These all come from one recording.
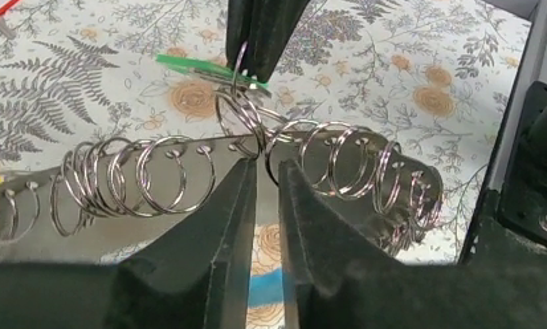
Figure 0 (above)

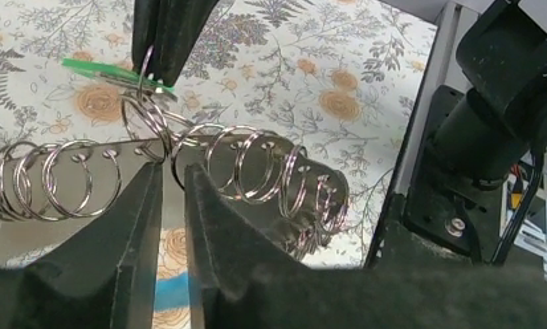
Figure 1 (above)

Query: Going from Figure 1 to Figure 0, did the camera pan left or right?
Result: left
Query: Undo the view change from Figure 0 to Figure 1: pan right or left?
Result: left
